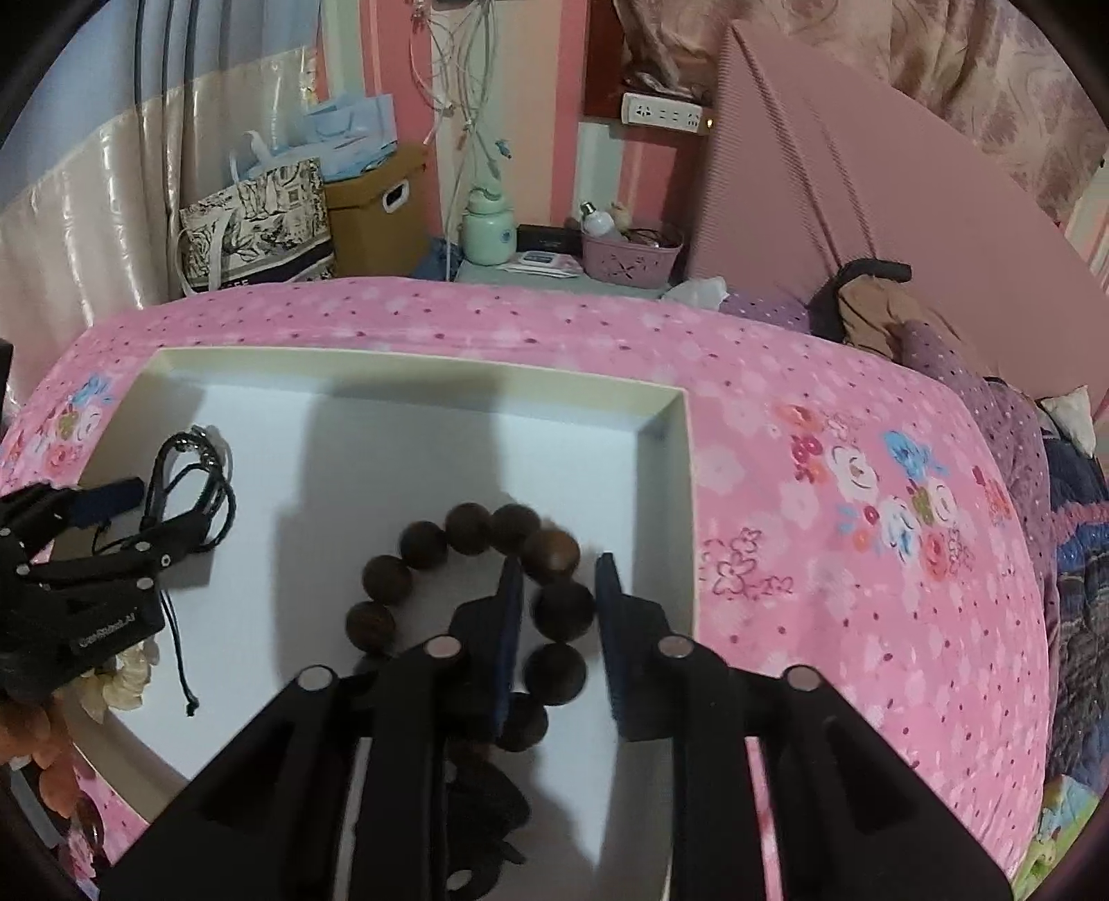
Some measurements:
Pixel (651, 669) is 7.5 cm above the bed.
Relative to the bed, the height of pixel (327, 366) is 1.6 cm.
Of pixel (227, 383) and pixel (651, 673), pixel (227, 383) is lower.
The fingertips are 2.7 cm off the bed.
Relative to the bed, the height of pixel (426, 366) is 2.0 cm.
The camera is 15.4 cm above the bed.
